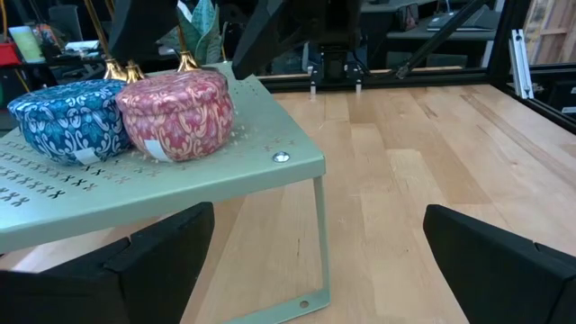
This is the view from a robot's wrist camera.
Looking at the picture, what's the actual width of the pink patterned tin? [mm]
60mm
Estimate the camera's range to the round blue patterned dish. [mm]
155mm
